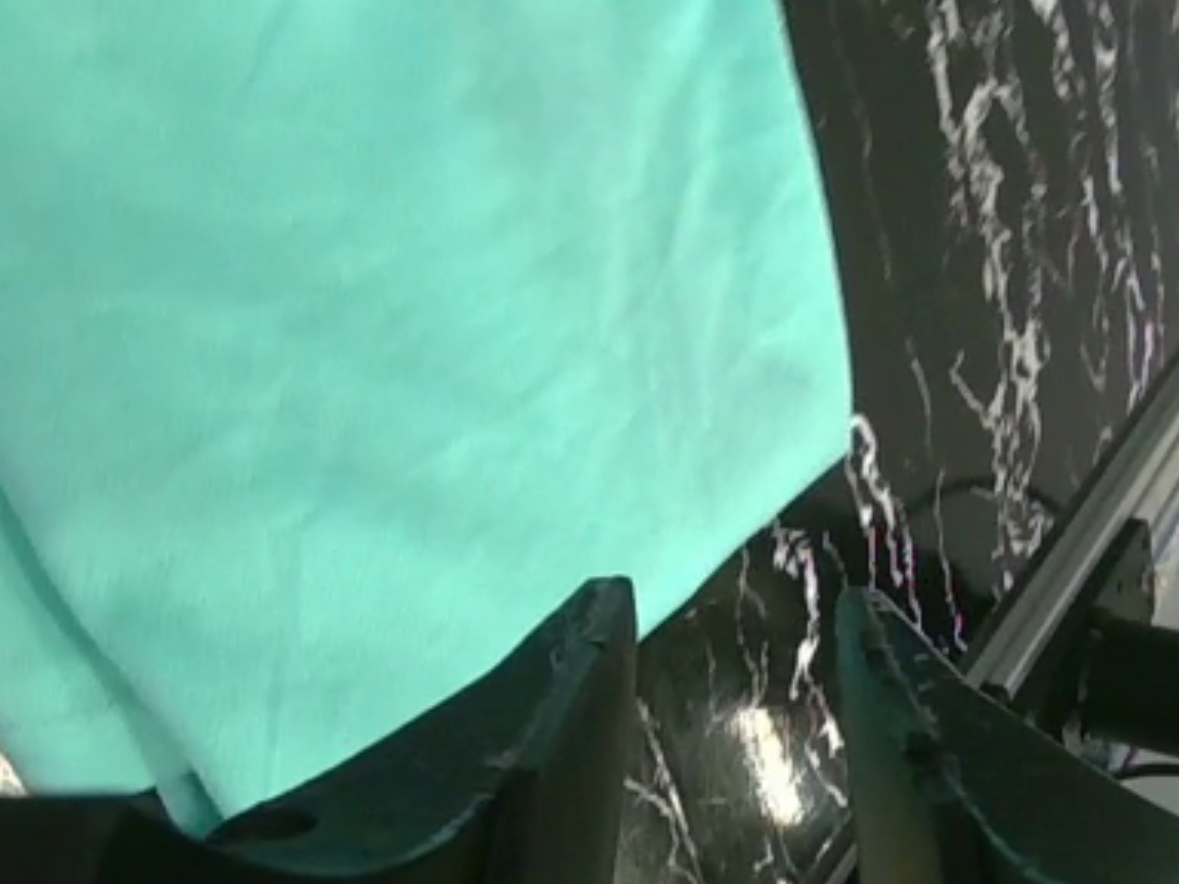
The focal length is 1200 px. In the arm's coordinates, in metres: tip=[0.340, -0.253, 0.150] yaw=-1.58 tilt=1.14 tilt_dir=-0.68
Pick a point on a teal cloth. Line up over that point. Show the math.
Teal cloth: at (299, 222)
Where the gripper would land: (279, 544)
Offset right in the picture ≈ 0.006 m
Offset up in the picture ≈ 0.056 m
Picture right, in the arm's axes = (cos(yaw), sin(yaw)) = (cos(-1.58), sin(-1.58)) = (-0.009, -1.000)
Picture up, in the arm's axes = (-sin(yaw), cos(yaw)) = (1.000, -0.009)
Move = offset right · picture right + offset up · picture up = 0.006 · (-0.009, -1.000) + 0.056 · (1.000, -0.009) = (0.056, -0.007) m
Goal = tip + move = (0.340, -0.253) + (0.056, -0.007) = (0.396, -0.260) m
Length of the move = √(0.056² + (-0.007)²) = 0.056 m
Already lined up (within 0.02 m)? 0.056 ≥ 0.02, so no
